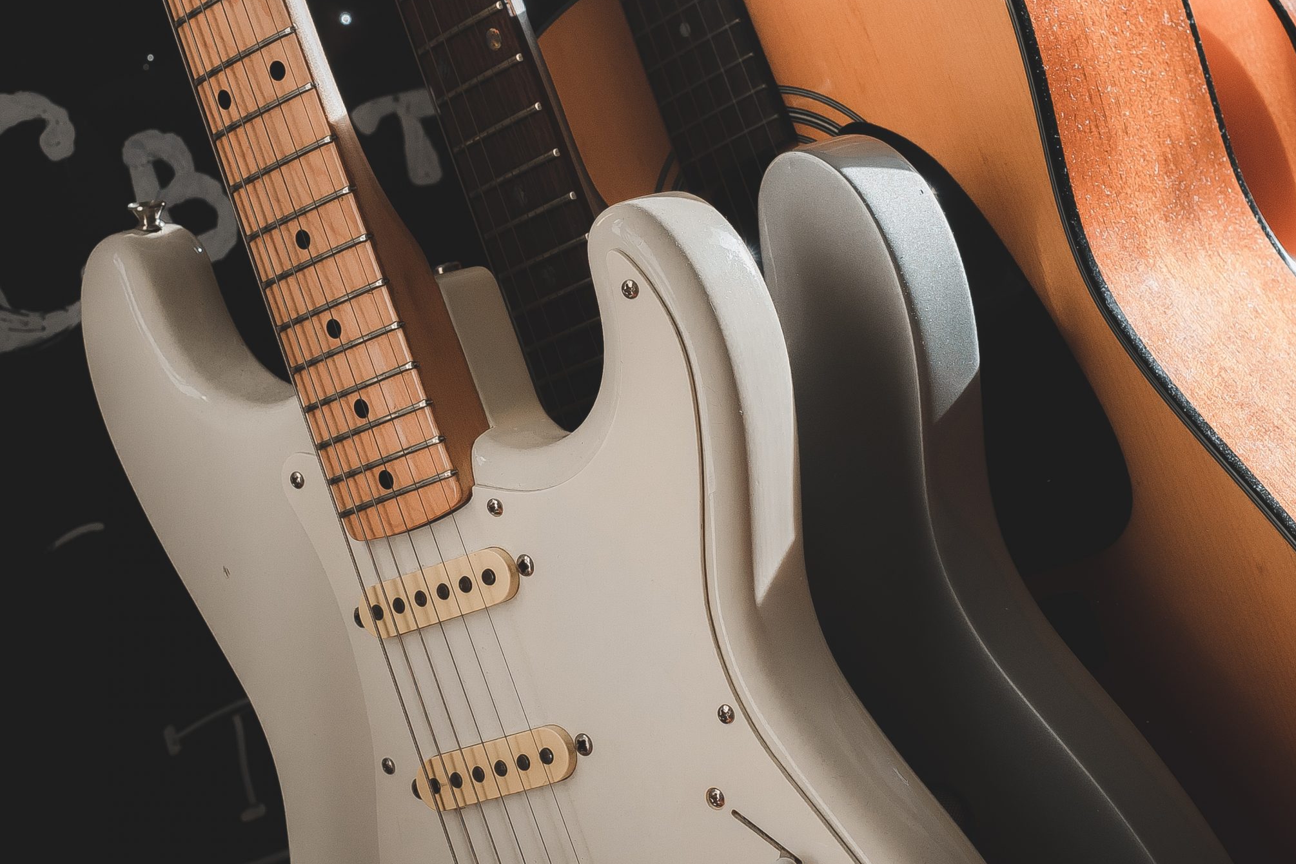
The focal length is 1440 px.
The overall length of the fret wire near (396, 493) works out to 55 millimeters.
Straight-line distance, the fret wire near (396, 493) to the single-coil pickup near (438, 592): 46 millimeters.
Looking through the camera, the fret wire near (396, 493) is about 625 millimeters away.
